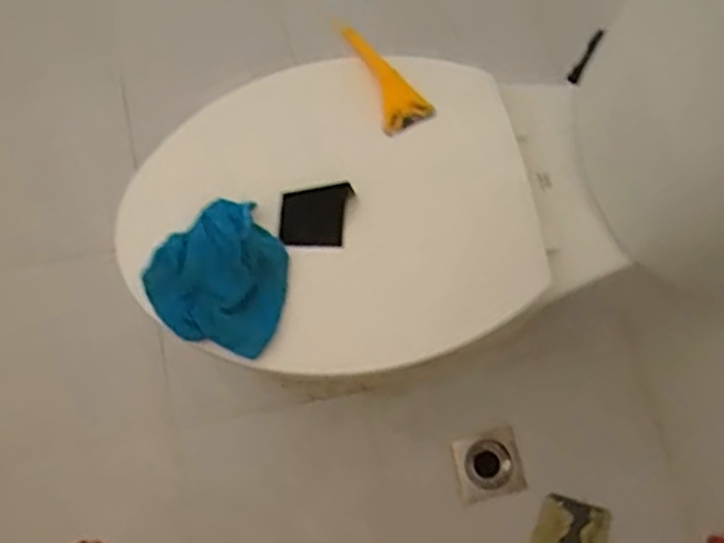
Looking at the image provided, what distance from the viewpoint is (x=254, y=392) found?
1.163 metres

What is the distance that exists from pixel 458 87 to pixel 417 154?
8.8 centimetres

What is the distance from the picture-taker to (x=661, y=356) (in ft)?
3.796

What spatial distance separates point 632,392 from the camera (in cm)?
117.6

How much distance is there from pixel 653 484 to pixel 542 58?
91.4 cm

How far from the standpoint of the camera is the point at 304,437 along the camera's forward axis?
3.818 feet

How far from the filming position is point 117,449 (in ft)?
3.804

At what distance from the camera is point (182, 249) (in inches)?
31.09

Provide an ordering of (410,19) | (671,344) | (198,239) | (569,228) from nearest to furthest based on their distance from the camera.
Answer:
1. (198,239)
2. (569,228)
3. (671,344)
4. (410,19)

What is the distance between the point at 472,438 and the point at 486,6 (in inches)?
36.58

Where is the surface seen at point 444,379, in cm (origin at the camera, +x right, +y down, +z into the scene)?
(13.0, 17.1, 118.9)

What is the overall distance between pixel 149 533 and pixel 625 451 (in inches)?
29.18

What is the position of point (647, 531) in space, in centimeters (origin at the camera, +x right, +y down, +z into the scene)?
(43.6, 39.7, 115.4)

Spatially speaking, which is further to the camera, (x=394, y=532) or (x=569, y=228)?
(x=394, y=532)

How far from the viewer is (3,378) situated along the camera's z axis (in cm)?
113.9

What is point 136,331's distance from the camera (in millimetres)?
1188

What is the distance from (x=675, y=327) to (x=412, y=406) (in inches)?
16.39

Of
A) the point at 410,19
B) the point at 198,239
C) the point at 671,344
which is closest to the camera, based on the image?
the point at 198,239

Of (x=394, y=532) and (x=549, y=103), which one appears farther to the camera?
(x=394, y=532)

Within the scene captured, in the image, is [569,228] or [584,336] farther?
[584,336]

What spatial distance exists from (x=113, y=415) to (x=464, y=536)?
0.568 metres

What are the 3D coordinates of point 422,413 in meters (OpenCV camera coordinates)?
(0.094, 0.222, 1.180)

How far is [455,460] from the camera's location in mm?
1174
